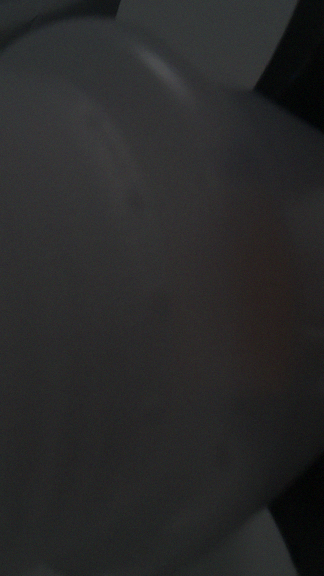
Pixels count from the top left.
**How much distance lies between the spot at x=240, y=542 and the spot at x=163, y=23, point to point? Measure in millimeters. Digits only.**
429

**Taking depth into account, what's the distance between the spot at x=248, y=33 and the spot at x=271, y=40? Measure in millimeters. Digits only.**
21

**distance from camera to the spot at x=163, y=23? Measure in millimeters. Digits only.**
355

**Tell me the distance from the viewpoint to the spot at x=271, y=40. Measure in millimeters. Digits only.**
295

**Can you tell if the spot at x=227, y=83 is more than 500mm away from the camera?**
nope

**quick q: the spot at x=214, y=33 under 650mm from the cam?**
yep

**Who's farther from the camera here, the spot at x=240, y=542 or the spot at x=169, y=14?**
spot at x=169, y=14

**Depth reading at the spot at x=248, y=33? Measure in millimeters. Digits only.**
306

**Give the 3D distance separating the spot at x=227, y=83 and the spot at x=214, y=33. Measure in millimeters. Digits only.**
45

